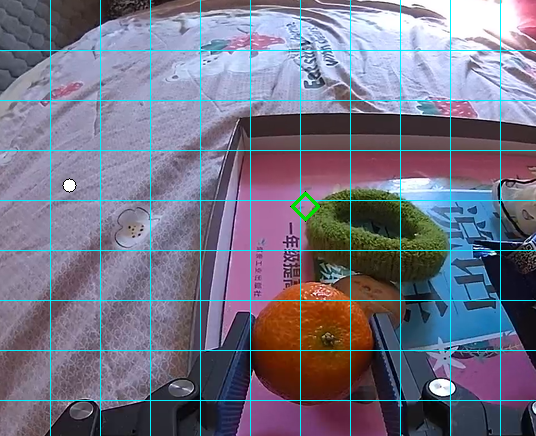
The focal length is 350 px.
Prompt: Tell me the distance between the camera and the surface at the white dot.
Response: 25.2 cm.

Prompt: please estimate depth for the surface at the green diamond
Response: 21.8 cm.

